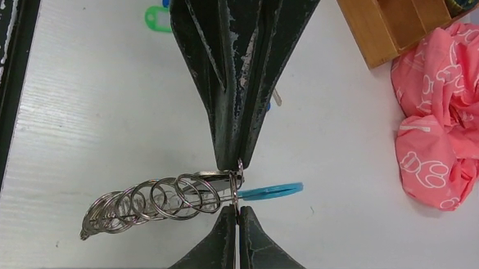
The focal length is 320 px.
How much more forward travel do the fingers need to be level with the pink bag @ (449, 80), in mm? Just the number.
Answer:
269
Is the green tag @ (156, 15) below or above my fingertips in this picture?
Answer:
Above.
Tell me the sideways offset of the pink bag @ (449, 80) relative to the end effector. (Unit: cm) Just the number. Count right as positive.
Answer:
26.9
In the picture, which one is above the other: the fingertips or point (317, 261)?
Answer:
The fingertips.
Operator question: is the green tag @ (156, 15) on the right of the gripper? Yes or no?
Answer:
No.
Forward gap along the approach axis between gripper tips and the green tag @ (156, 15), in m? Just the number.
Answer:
0.244
